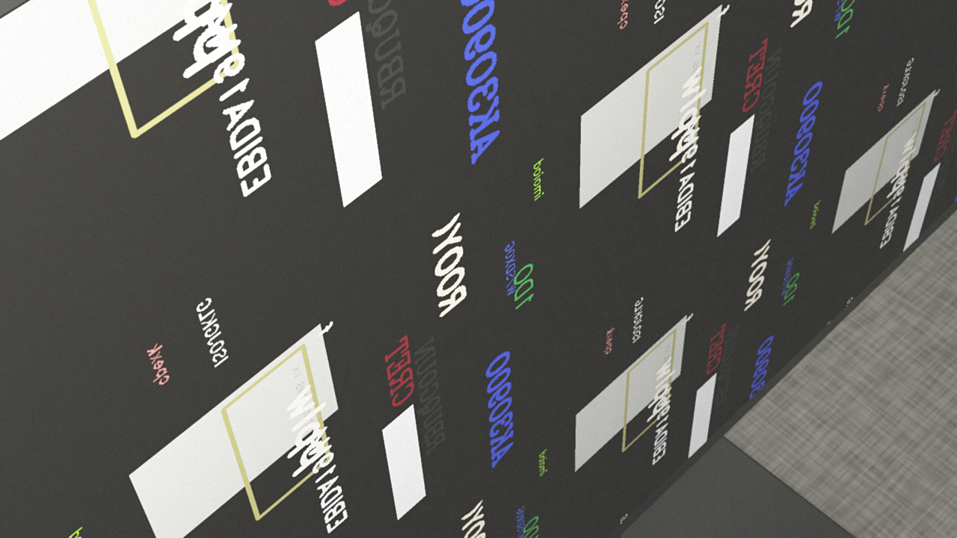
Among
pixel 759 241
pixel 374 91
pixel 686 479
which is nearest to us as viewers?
pixel 374 91

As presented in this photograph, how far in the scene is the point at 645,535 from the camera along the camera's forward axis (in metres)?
0.65

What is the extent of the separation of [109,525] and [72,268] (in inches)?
2.96

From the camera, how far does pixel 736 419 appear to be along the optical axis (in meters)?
0.60

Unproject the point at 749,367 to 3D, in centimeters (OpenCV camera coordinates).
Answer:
(9.9, 3.6, 57.1)

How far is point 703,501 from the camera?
0.66 metres

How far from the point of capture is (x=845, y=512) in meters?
0.66

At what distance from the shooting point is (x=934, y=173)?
602mm

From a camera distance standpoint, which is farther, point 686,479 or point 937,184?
point 686,479

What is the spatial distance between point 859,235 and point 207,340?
0.33 m

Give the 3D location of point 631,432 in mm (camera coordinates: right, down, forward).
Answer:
(50, 54, 517)

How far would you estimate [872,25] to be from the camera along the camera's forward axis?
468mm

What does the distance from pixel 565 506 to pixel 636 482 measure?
0.157 feet

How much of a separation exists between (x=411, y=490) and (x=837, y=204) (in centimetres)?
20.4

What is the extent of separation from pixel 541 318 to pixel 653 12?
0.09 meters

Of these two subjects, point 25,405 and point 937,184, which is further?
point 937,184

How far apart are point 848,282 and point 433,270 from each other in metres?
0.29

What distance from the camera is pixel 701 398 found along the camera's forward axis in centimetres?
55.1

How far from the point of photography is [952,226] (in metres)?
0.75

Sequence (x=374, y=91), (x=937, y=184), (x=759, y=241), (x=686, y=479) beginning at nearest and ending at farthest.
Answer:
(x=374, y=91) < (x=759, y=241) < (x=937, y=184) < (x=686, y=479)

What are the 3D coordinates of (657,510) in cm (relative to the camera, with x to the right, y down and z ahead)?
(7.5, 10.1, 65.5)

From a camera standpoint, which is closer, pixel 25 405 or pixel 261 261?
pixel 25 405

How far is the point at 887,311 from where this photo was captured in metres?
0.72
